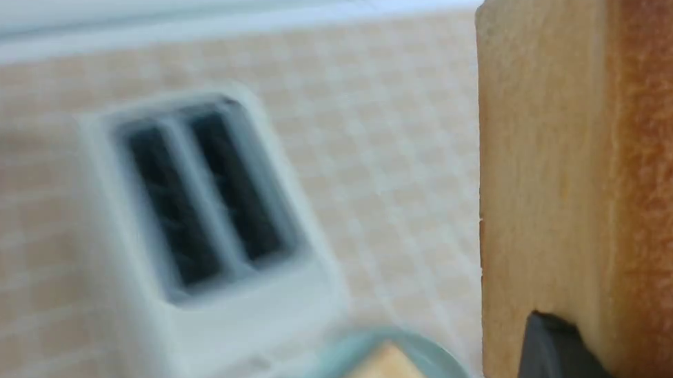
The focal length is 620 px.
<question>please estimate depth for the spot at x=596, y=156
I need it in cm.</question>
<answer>around 9.0 cm</answer>
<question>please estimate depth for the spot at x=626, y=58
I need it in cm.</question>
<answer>around 8.4 cm</answer>
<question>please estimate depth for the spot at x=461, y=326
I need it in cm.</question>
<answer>around 61.3 cm</answer>
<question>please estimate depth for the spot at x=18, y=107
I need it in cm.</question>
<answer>around 56.7 cm</answer>
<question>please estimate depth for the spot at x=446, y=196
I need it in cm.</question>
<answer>around 68.8 cm</answer>
